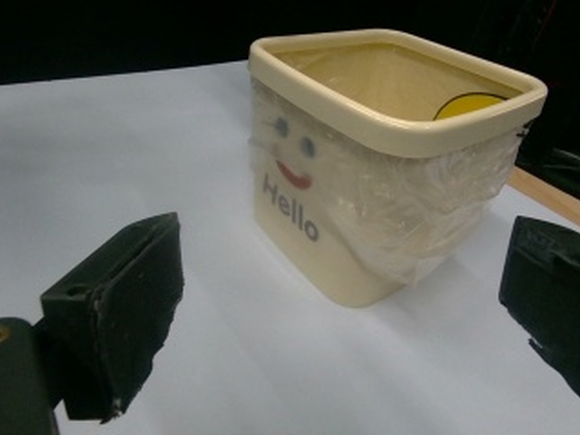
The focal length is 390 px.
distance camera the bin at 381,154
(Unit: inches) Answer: Maybe 7.8 in.
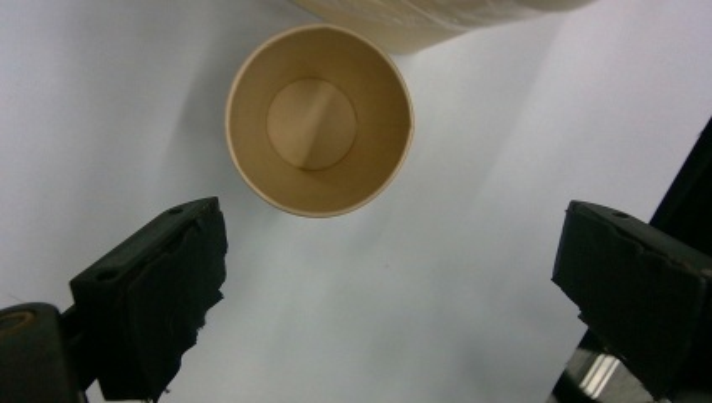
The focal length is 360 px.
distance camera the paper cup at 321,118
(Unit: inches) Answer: Maybe 8.4 in.
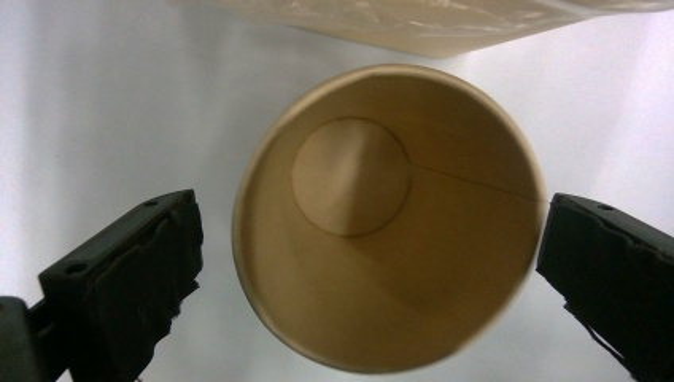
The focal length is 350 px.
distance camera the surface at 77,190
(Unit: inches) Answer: Maybe 5.8 in.
